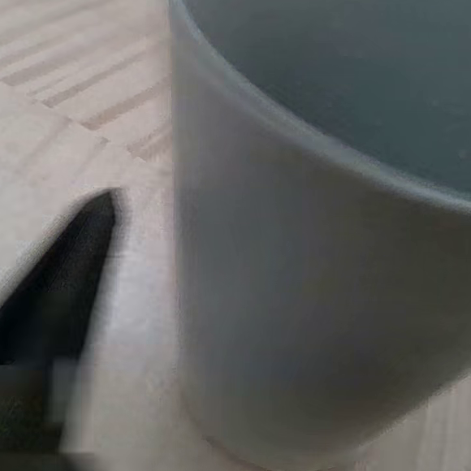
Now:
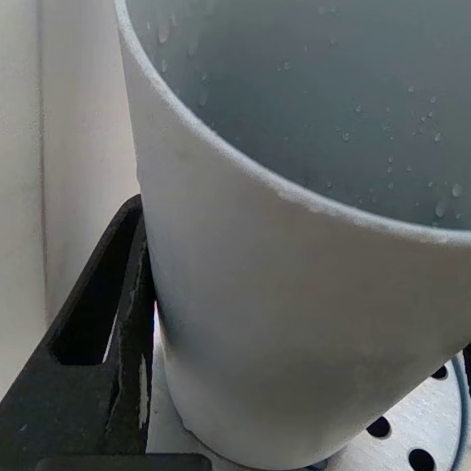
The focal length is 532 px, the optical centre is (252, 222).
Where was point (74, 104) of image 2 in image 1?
out of view
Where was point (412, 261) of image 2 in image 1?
on the gripper
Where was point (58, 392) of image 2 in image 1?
on the gripper
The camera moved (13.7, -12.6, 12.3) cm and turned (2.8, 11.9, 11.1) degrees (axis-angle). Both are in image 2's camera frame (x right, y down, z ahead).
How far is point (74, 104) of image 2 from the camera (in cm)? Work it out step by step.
Same point in image 1: out of view, so can't triangulate
Depth ~ 9.9 cm
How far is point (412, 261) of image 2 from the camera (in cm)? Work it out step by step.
Same point in image 1: it moves with the camera, so can't triangulate
Depth ~ 5.4 cm
